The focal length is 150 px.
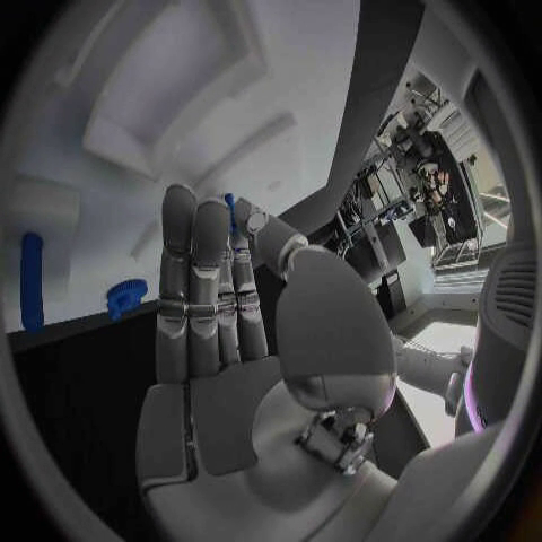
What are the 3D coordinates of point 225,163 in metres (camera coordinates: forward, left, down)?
(0.097, 0.030, -0.062)

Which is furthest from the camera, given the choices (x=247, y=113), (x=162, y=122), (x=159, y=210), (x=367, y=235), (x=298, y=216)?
(x=367, y=235)

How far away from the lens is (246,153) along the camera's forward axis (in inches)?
3.88

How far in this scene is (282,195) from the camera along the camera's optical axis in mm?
192

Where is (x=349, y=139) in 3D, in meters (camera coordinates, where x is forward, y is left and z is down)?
(0.137, -0.097, -0.123)

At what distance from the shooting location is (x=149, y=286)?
0.206m

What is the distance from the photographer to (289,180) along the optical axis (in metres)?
0.164

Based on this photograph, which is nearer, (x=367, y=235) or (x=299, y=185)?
(x=299, y=185)

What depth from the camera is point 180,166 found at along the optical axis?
0.079 m

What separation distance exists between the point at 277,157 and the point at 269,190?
0.044 metres

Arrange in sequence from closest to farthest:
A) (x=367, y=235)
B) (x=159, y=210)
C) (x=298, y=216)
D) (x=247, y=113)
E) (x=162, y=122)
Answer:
1. (x=162, y=122)
2. (x=247, y=113)
3. (x=159, y=210)
4. (x=298, y=216)
5. (x=367, y=235)

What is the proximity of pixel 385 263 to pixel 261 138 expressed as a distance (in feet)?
4.252

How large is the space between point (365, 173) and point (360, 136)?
1168mm

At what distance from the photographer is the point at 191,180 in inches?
3.70

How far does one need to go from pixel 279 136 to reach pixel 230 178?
48 mm

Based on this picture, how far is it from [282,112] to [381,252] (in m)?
1.257

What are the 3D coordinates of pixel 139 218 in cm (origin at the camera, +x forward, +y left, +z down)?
(8.9, 9.8, -3.2)

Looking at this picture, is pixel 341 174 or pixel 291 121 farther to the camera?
pixel 341 174

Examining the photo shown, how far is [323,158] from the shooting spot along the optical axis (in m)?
0.153

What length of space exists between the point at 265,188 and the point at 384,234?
1318 mm

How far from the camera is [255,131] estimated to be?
3.36 inches

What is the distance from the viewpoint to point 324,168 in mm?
178

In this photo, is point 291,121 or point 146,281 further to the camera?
point 146,281
